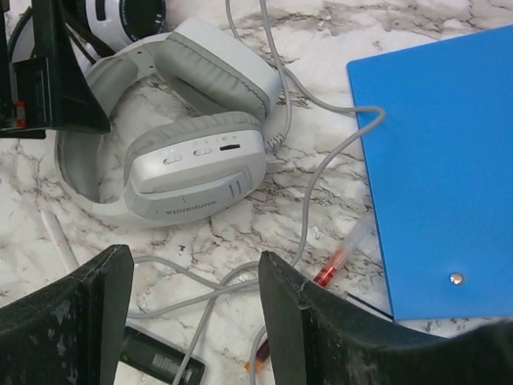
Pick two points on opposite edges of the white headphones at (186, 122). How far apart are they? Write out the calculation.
Actual span: about 20.6 cm
Edges: (61, 185), (277, 77)
Span in the image = sqrt((277 - 61)^2 + (185 - 77)^2) = 241 px
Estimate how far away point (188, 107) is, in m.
0.392
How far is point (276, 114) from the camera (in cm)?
35.4
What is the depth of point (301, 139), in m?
0.336
